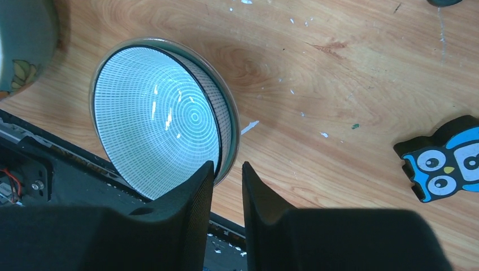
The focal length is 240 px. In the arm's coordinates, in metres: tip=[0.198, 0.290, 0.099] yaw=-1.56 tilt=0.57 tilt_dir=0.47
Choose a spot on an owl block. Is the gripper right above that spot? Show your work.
Owl block: pixel (439, 156)
Spot straight below the gripper: (233, 158)
Offset right in the picture ≈ 0.140 m
Offset up in the picture ≈ -0.006 m
Picture right, in the arm's axes = (cos(yaw), sin(yaw)) = (cos(-1.56), sin(-1.56)) = (0.011, -1.000)
Picture up, in the arm's axes = (-sin(yaw), cos(yaw)) = (1.000, 0.011)
Move = offset right × picture right + offset up × picture up = 0.140 × (0.011, -1.000) + (-0.006) × (1.000, 0.011) = (-0.004, -0.140) m
New position = tip + move = (0.198, 0.290) + (-0.004, -0.140) = (0.194, 0.150) m
Length of the move = √((-0.004)² + (-0.140)²) = 0.140 m
Lined up (within 0.02 m)? 0.140 ≥ 0.02, so no
